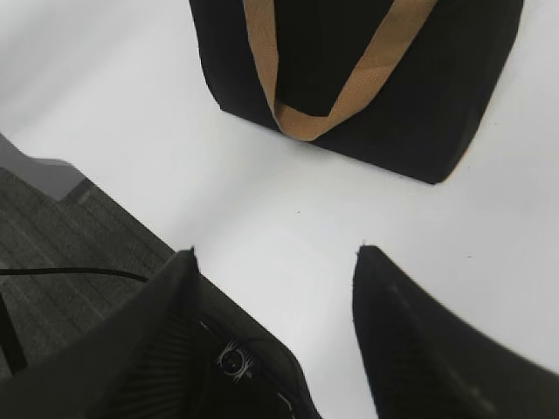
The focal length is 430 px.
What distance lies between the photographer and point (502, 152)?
380mm

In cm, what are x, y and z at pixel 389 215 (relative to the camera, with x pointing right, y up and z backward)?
(9.6, -1.9, -37.9)

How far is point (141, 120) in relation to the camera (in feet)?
1.506

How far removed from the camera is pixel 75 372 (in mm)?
65

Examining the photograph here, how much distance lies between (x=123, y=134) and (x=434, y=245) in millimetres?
329

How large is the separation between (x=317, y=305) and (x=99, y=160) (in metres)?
0.272

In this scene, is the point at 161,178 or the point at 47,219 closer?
the point at 161,178

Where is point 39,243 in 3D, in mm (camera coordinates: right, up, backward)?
(-756, -155, -1352)

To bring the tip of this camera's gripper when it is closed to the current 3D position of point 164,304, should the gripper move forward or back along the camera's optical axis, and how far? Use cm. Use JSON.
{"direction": "back", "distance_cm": 3.3}

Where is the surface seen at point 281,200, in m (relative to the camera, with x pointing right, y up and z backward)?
(0.000, -0.006, -0.402)

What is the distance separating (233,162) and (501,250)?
0.821 feet

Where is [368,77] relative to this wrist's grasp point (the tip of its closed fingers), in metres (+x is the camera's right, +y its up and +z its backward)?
(0.065, 0.111, -0.193)

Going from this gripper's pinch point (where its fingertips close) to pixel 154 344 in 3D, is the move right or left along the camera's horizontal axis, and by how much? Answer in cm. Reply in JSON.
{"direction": "left", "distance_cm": 2.2}

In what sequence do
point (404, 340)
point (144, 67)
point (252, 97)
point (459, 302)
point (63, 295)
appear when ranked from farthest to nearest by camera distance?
point (63, 295)
point (144, 67)
point (252, 97)
point (459, 302)
point (404, 340)

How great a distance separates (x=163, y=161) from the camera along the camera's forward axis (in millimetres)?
438

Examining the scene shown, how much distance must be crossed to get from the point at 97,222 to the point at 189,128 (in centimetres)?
102.0

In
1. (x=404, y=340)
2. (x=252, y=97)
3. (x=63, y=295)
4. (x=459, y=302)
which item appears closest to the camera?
(x=404, y=340)

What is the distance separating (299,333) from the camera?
35.9cm

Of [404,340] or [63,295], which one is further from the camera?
[63,295]

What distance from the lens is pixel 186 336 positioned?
106 mm

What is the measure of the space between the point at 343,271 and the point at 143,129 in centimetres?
25.6

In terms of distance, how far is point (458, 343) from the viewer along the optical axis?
2.94 inches

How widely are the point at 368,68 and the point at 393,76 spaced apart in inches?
0.75

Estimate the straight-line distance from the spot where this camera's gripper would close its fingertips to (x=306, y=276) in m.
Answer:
0.258

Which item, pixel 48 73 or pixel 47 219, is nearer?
pixel 48 73

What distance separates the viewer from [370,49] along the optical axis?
0.300 m

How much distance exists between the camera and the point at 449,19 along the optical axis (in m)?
0.265
